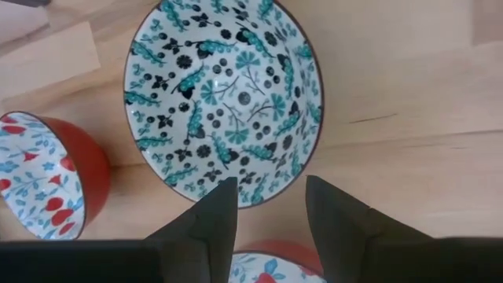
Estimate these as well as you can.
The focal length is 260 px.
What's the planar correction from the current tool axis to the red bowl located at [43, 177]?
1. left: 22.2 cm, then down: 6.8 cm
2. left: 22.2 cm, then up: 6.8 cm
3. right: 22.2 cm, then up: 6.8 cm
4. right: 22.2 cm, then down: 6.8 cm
1
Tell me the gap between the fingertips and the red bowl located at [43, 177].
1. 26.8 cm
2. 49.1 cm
1
